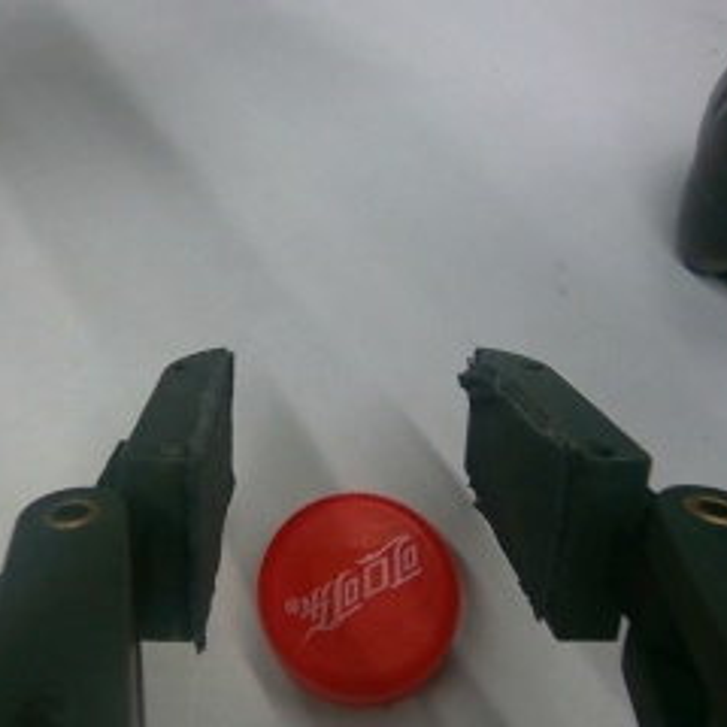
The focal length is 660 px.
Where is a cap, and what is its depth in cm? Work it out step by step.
Pixel: (358, 598)
Endpoints: (258, 599), (458, 599)
Span in the image = 458 - 258 = 200 px
True span ≈ 2.9 cm
Depth = focal length * true span / span in the image = 660 * 2.9 / 200 = 9.6 cm
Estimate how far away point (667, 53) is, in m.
0.166
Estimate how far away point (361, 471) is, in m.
0.115
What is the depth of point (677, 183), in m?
0.144
